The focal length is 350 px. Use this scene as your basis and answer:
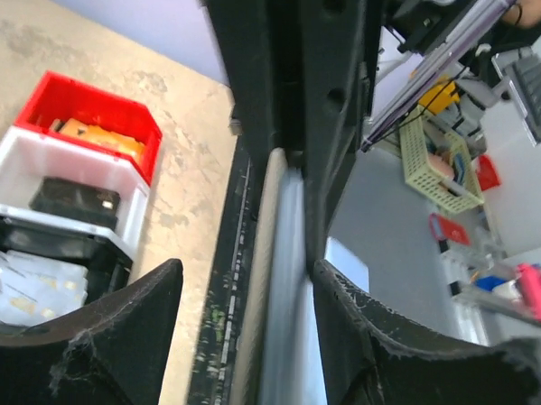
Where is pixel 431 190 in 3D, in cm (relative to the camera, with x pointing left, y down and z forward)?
(-42.3, -3.1, 92.4)

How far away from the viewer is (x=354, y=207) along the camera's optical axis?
30.81 inches

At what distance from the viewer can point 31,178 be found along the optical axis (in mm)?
467

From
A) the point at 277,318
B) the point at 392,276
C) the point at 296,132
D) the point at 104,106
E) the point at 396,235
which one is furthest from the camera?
the point at 396,235

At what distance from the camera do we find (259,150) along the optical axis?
0.15 m

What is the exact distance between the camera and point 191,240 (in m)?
0.55

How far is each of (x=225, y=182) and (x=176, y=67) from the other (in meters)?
0.31

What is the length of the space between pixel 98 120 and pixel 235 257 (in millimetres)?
310

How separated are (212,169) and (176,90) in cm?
20.2

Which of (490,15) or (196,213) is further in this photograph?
(490,15)

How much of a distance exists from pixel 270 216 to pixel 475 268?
0.93 meters

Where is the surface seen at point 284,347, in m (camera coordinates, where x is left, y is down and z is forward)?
(-0.005, 0.046, 0.111)

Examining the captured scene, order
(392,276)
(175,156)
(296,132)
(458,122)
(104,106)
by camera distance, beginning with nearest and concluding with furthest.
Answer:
1. (296,132)
2. (104,106)
3. (175,156)
4. (392,276)
5. (458,122)

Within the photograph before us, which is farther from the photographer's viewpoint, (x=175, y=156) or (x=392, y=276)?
(x=392, y=276)

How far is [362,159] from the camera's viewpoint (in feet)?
2.99

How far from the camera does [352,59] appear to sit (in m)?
0.13

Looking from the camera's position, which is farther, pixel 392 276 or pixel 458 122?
pixel 458 122

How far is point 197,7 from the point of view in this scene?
723 millimetres

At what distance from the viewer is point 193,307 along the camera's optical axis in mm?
490

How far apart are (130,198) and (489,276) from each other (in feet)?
2.93

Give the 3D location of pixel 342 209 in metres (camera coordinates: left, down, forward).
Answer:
(-0.155, 0.016, 0.758)

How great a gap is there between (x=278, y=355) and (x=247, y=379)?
0.038 ft

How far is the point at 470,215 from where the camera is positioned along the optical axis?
2.77 meters
